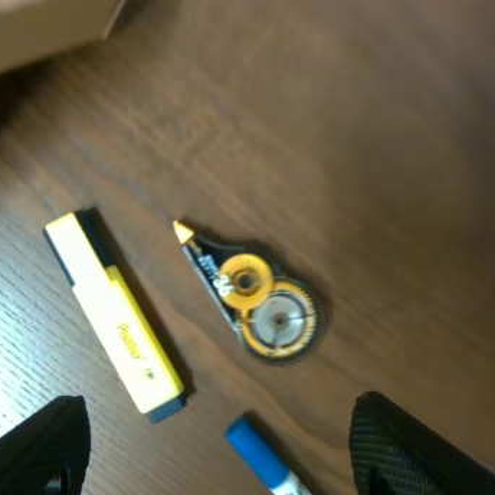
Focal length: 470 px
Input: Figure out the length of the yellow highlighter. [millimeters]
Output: Physically, the yellow highlighter is about 114 mm in length.
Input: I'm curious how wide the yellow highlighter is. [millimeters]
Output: The breadth of the yellow highlighter is about 25 mm.
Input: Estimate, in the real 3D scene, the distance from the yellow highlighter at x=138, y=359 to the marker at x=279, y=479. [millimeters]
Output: The straight-line distance between the yellow highlighter at x=138, y=359 and the marker at x=279, y=479 is 98 mm.
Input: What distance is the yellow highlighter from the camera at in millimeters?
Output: The estimated depth of the yellow highlighter from the camera is 238 mm.
